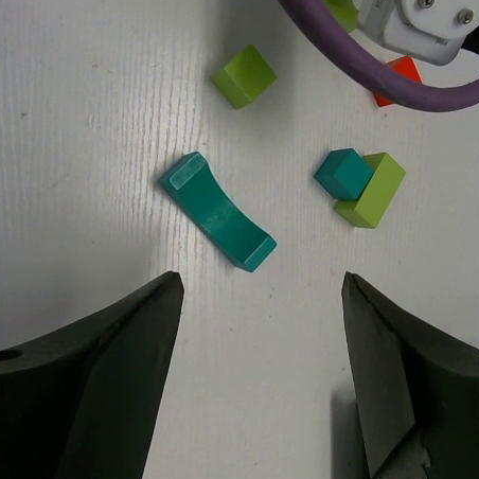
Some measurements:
Prompt: Compare the teal curved bar and the lime block at column 372, row 191: which one is closer to the gripper's fingertips?
Response: teal curved bar

Prompt: Should the lime block at column 372, row 191 go down or up in the frame in order to reach the lime cube at column 244, row 75?
Response: up

Prompt: Answer right or left: where is the teal curved bar relative to the teal cube at column 342, row 173 in the photo?
Response: left

Prompt: Down or up in the picture: which way must the lime cube at column 244, row 75 go to end up at the teal cube at column 342, row 173?
Response: down

Prompt: To put the lime cube at column 244, row 75 where the teal cube at column 342, row 173 is, should it go right or left in the photo?
Response: right

Prompt: Would moving the gripper ahead by 0.06 m carry its fingertips past the teal cube at column 342, row 173?
Response: No

